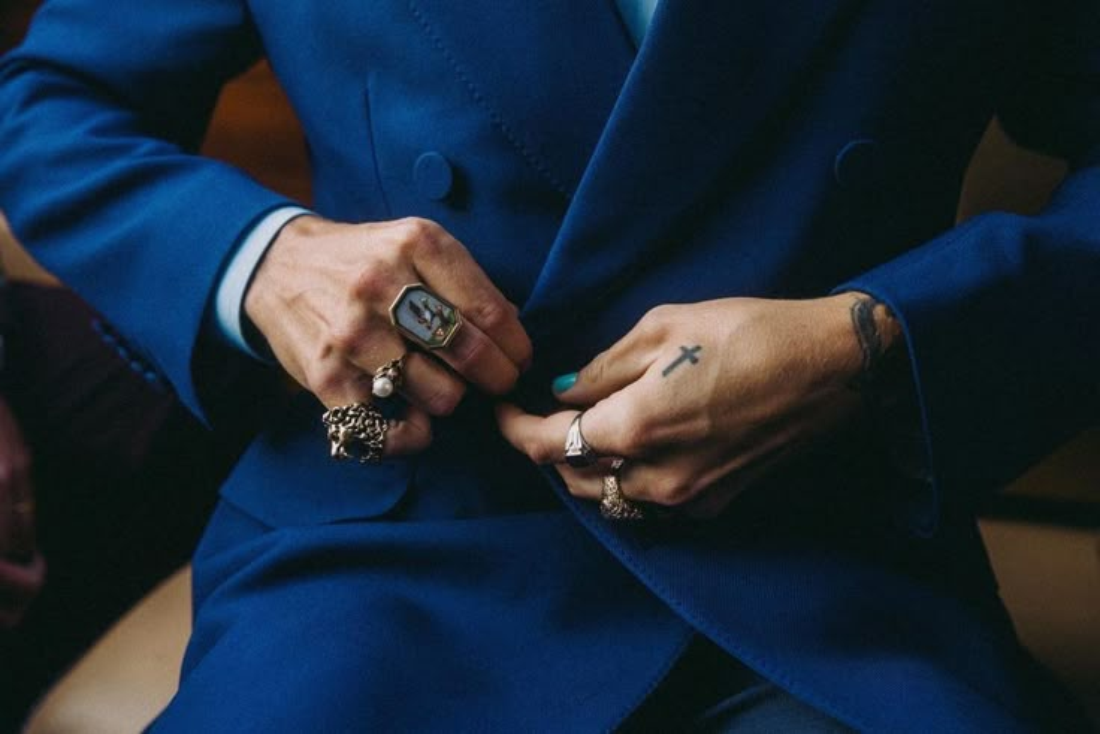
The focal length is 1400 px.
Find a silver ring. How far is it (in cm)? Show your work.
Location: (356, 432)
Endpoints: (325, 413), (384, 449)
Apparent span = sqrt((384 - 325)**2 + (449 - 413)**2) = 69 px
Real span ~ 3.0 cm
Distance from the camera = focal length * real span / apparent span = 1400 * 3.0 / 69 = 60.9 cm
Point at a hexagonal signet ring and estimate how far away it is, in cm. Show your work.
Location: (425, 317)
Endpoints: (396, 298), (453, 337)
Apparent span = sqrt((453 - 396)**2 + (337 - 298)**2) = 69 px
Real span ~ 2.9 cm
Distance from the camera = focal length * real span / apparent span = 1400 * 2.9 / 69 = 58.8 cm
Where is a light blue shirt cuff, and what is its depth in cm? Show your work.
Location: (244, 275)
Endpoints: (223, 335), (275, 210)
Apparent span = sqrt((275 - 223)**2 + (335 - 210)**2) = 135 px
Real span ~ 6.3 cm
Distance from the camera = focal length * real span / apparent span = 1400 * 6.3 / 135 = 65.3 cm
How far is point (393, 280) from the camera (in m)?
0.591
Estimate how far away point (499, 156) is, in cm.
63.0
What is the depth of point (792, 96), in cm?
61.2
